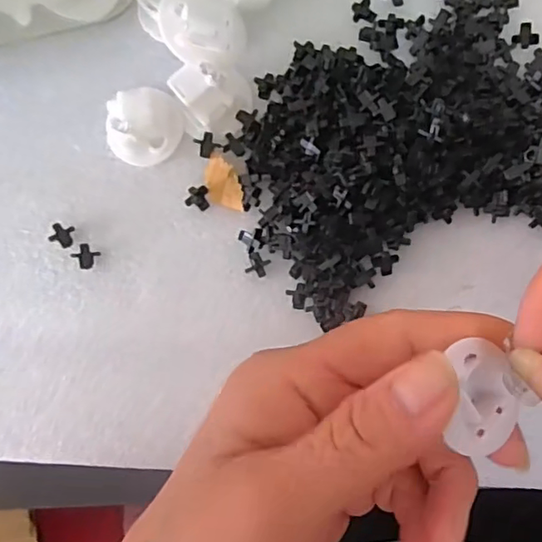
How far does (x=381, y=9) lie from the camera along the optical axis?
238 mm

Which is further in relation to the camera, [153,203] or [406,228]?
[153,203]

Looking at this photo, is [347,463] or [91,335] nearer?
[347,463]

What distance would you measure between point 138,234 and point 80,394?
7.1 centimetres

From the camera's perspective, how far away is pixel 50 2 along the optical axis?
24.6 cm

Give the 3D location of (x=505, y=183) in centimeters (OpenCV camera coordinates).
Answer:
(9.3, -3.5, 20.5)

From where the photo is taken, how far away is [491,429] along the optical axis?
0.14 m

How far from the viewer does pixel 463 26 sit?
0.740ft

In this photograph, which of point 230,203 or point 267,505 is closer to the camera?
point 267,505

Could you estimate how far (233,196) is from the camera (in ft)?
0.79

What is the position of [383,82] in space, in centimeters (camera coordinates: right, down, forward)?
(4.8, -7.5, 22.5)

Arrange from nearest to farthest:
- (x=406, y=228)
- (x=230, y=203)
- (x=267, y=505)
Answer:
1. (x=267, y=505)
2. (x=406, y=228)
3. (x=230, y=203)

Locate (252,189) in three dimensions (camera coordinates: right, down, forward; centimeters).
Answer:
(-0.4, -3.2, 23.9)

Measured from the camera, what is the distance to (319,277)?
0.732 ft

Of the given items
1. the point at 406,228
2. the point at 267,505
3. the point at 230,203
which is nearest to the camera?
the point at 267,505

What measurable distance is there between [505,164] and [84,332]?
0.616 ft

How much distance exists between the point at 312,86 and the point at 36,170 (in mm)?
124

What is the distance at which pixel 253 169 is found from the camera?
0.24 metres

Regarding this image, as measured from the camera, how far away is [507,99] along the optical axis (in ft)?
0.69

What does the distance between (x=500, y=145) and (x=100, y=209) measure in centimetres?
17.0

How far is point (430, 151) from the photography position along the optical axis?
208 mm

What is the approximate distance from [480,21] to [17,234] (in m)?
0.21

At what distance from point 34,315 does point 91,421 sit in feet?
0.17
